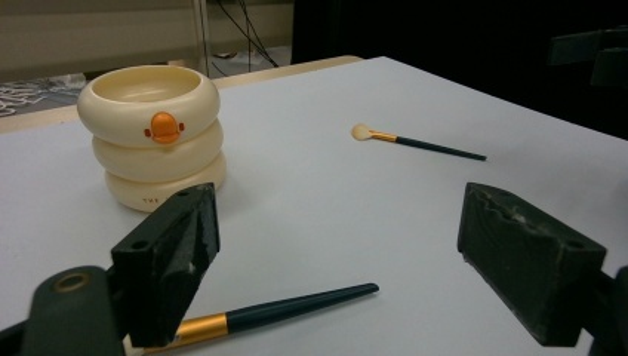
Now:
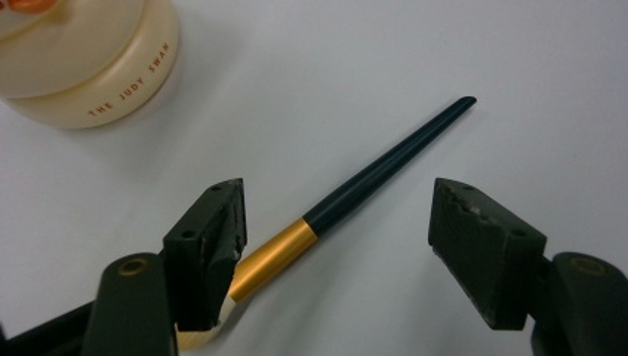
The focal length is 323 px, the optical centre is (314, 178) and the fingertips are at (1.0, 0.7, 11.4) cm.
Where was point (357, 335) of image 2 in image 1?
out of view
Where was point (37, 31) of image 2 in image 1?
[152, 151]
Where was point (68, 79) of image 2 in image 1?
[147, 177]
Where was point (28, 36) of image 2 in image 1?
[147, 151]
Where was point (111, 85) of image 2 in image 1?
[166, 191]
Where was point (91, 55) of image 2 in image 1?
[167, 171]
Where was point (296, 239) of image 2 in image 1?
[212, 324]
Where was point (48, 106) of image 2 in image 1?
[123, 185]
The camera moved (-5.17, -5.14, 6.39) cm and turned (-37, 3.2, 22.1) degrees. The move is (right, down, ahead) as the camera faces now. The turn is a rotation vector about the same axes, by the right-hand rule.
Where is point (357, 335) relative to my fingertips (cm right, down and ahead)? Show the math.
Match in image 1: out of view, so can't triangulate
Depth by eye ≈ 14.1 cm
Right of the camera = (x − centre x) × depth / focal length = (357 − 314) × 14.1 / 323 = 1.9 cm
Down from the camera = (y − centre y) × depth / focal length = (335 − 178) × 14.1 / 323 = 6.9 cm
Offset = (right, down, depth) − fingertips = (1.9, 6.9, 14.1) − (1.0, 0.7, 11.4) = (0.9, 6.2, 2.7) cm
Between the fingers? no
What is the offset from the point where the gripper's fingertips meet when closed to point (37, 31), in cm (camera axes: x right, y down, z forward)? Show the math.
Match in image 1: (152, 151)
Lens distortion: small
Without the rotation = (152, 151) rotated by (37, -3.2, -22.1) degrees = (41, -9)
Shift in y = -9 − 31 = -40 px
Pixels from centre = -9 − 178 = -187 px
Depth = (focal length × move down − pixels from centre × move ahead) / shift = (323 × (-5.14) − (-187) × 6.39) / (-40) = (-1660.22 − (-1194.93)) / (-40) = -465.29 / (-40) = 11.6 cm
Right of the camera = (x − centre x) × depth / focal length = (37 − 314) × 11.6 / 323 = -9.9 cm
Down from the camera = (y − centre y) × depth / focal length = (31 − 178) × 11.6 / 323 = -5.3 cm
Offset = (right, down, depth) − fingertips = (-9.9, -5.3, 11.6) − (1.0, 0.7, 11.4) = (-10.9, -6.0, 0.2) cm
Between the fingers? no
